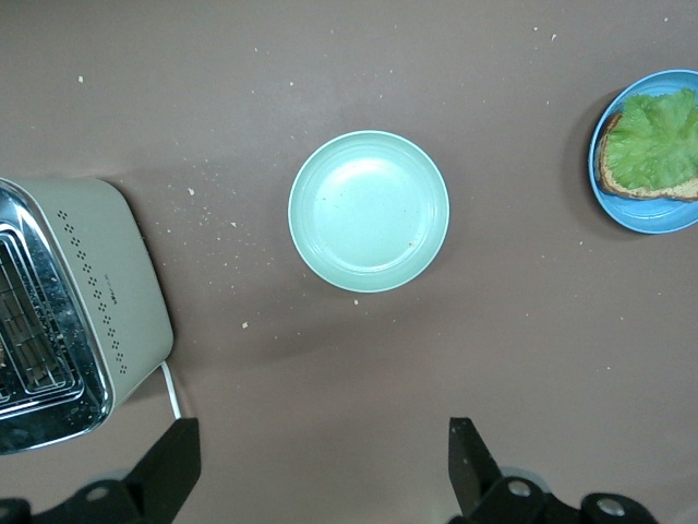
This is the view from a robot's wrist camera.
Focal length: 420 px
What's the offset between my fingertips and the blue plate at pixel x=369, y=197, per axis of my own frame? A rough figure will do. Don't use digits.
right: one inch, up: five inches and forward: fifteen inches

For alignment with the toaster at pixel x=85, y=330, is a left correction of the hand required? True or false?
true

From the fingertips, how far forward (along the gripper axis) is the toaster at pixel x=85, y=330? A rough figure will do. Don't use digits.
eight inches

